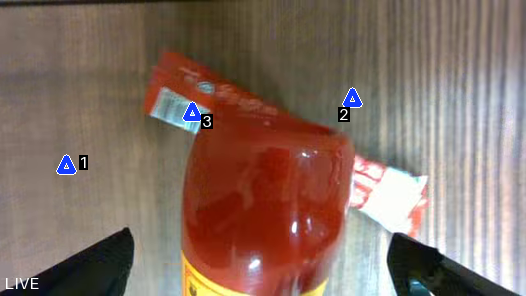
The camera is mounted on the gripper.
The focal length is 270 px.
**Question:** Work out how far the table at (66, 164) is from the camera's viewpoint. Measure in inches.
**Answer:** The table at (66, 164) has a depth from the camera of 5.4 in.

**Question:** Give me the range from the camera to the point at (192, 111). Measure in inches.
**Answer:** The point at (192, 111) lies at roughly 4.9 in from the camera.

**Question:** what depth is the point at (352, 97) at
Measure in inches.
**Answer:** The depth of the point at (352, 97) is 5.5 in.

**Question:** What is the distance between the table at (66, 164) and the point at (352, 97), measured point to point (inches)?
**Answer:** The distance separating the table at (66, 164) and the point at (352, 97) is roughly 6.0 in.

